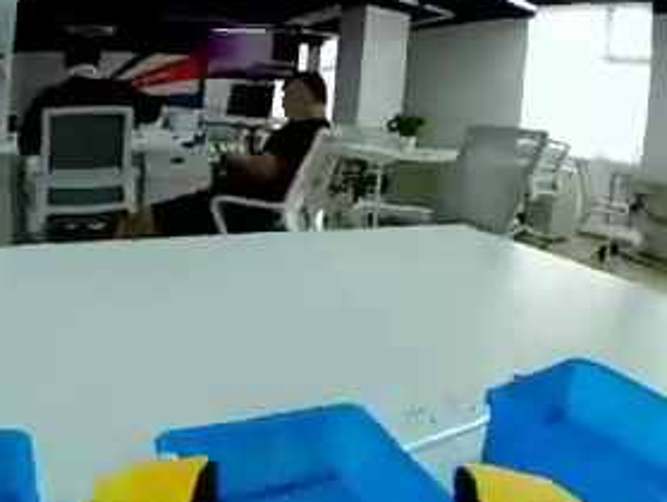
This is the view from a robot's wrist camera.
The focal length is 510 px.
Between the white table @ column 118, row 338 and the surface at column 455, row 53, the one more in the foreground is the white table @ column 118, row 338.
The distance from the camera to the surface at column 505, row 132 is five feet.
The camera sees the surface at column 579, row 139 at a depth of fourteen feet.
